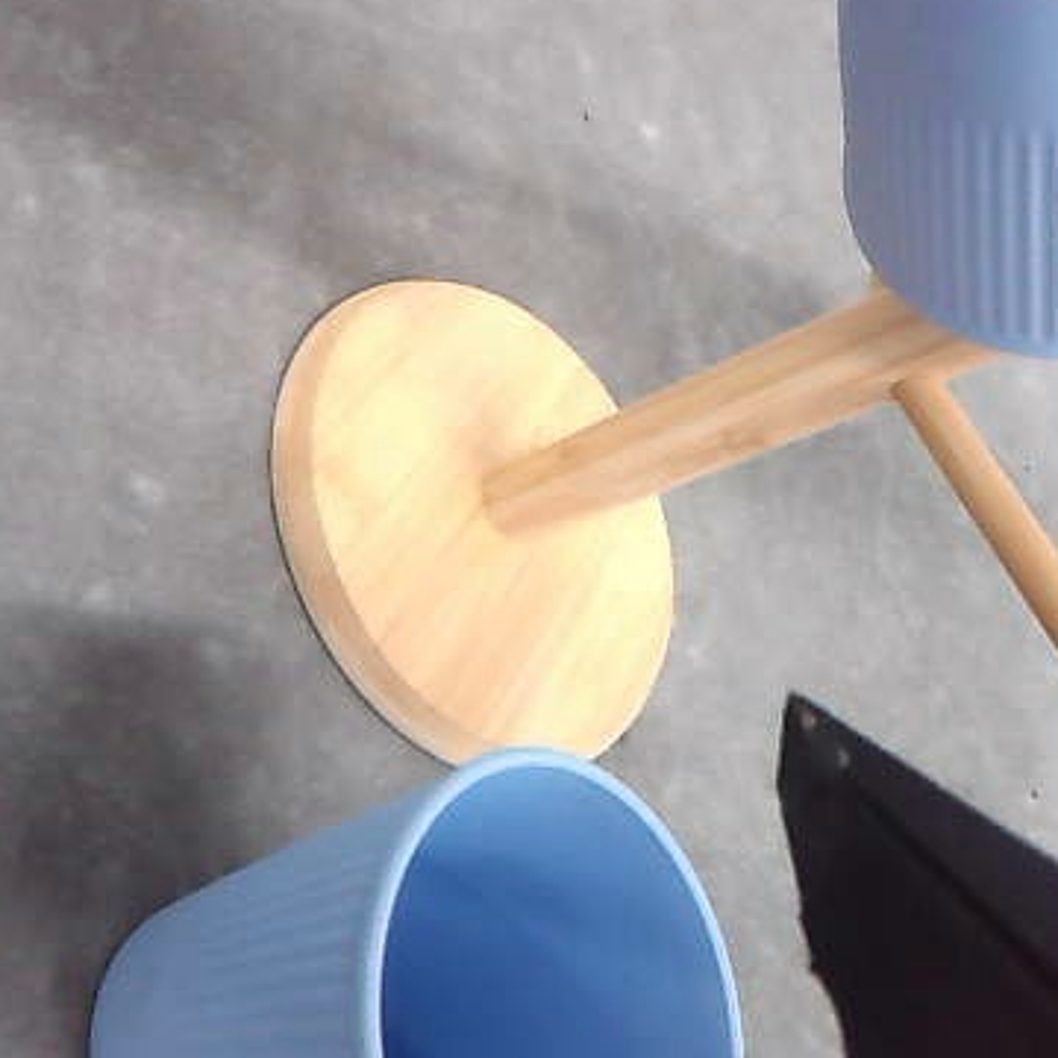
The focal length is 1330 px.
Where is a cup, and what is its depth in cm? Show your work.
Position in the image: (495, 953)
Endpoints: (130, 940), (721, 940)
Apparent span = 721 − 130 = 591 px
True span ≈ 11.8 cm
Depth = focal length × true span ÷ apparent span = 1330 × 11.8 ÷ 591 = 26.6 cm
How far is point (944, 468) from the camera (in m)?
0.29
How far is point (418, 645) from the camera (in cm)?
35.2
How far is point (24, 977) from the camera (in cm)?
27.0
